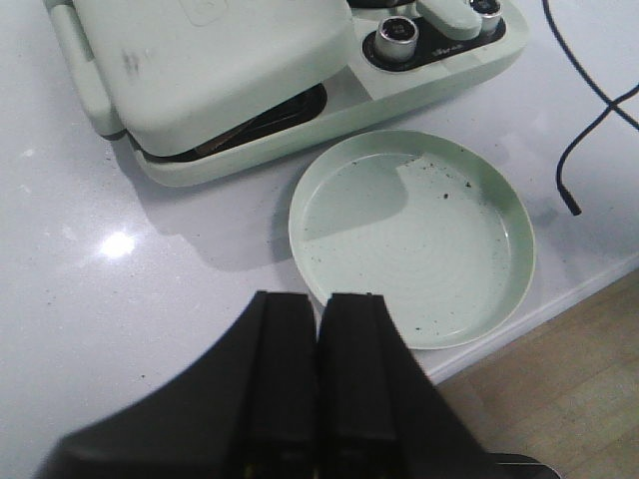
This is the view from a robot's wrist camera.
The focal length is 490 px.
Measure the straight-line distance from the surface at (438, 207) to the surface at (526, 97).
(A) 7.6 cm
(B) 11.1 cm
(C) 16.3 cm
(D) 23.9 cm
C
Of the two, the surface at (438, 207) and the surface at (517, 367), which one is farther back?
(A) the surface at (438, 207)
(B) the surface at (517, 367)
B
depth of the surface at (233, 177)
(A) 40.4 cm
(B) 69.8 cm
A
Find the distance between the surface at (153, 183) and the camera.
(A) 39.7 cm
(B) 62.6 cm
A
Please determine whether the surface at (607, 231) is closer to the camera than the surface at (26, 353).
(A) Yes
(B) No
B
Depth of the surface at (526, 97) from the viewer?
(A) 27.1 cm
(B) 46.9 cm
B
